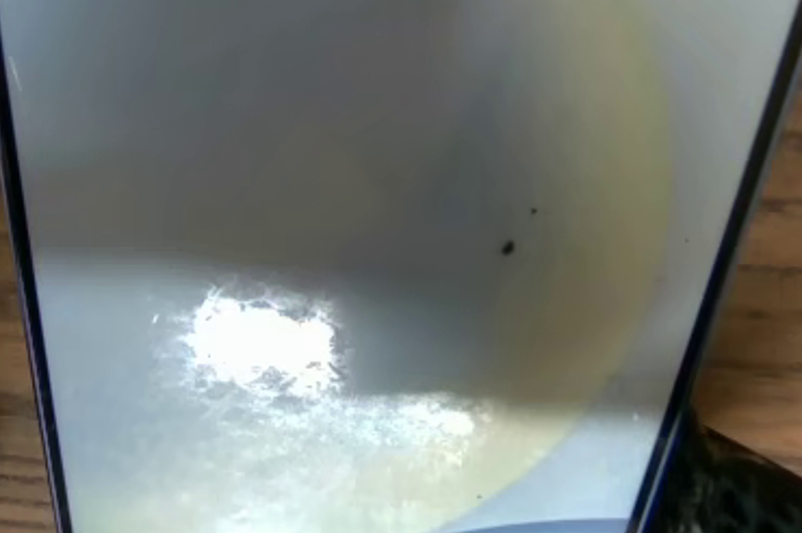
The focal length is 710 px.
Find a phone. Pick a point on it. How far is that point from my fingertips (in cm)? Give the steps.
Where the fingertips would meet: at (314, 455), depth ≈ 9.5 cm
Phone: at (395, 44), depth ≈ 6.8 cm
Forward = object depth - fingertip depth = 6.8 - 9.5 = -2.7 cm
Right of the fingertips ≈ 0.8 cm
Down from the fingertips ≈ -4.9 cm
Total distance = √(forward² + right² + down²) = √((-2.7)² + 0.8² + (-4.9)²) = 5.7 cm
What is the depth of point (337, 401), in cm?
8.6
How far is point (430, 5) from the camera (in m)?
0.067
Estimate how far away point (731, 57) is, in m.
0.068
